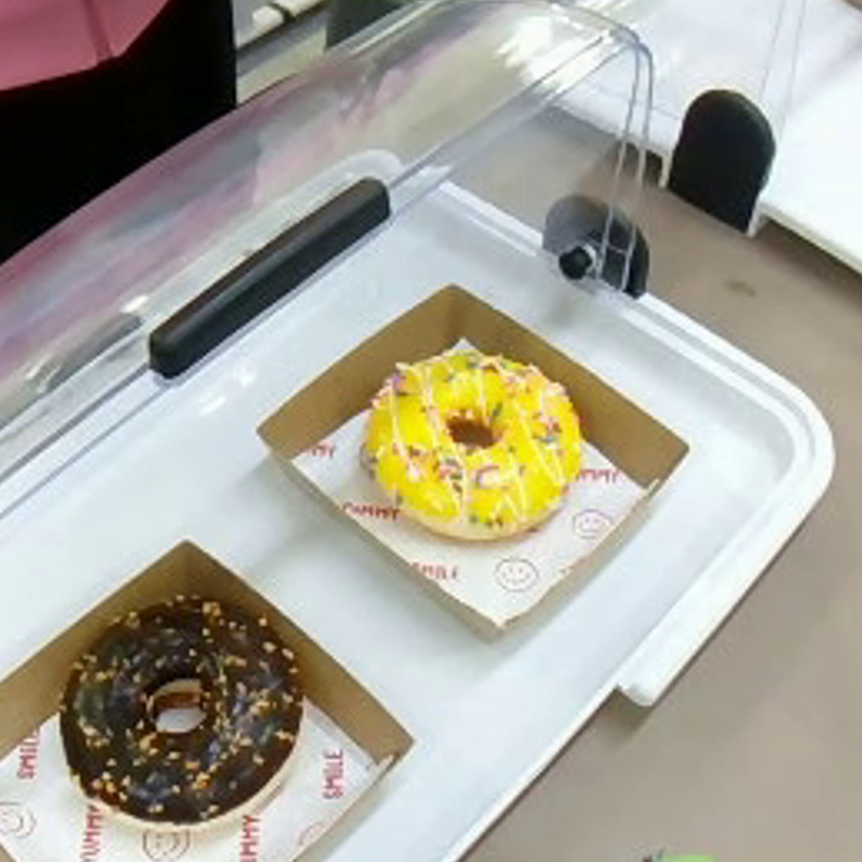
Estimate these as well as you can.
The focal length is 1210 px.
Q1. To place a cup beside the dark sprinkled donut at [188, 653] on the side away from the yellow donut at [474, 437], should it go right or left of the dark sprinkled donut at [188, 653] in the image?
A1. Left

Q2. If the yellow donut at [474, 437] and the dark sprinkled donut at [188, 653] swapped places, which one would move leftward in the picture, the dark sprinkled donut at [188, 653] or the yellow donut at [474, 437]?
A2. The yellow donut

